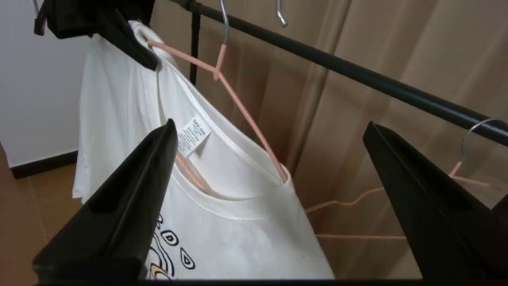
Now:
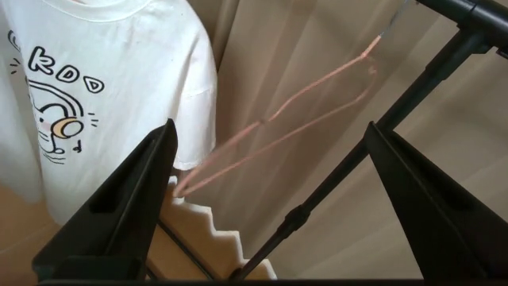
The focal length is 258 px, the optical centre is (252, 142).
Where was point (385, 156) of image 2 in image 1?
on the gripper
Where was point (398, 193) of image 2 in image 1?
on the gripper
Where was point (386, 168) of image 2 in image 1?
on the gripper
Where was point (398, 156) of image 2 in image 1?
on the gripper
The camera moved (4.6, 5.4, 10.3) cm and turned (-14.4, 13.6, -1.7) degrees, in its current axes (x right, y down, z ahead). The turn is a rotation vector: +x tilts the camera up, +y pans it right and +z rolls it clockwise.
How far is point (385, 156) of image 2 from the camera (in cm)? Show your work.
Match in image 1: it moves with the camera, so can't triangulate
Estimated depth ≈ 14.1 cm
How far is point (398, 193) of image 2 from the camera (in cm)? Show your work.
Match in image 1: it moves with the camera, so can't triangulate
Estimated depth ≈ 12.8 cm
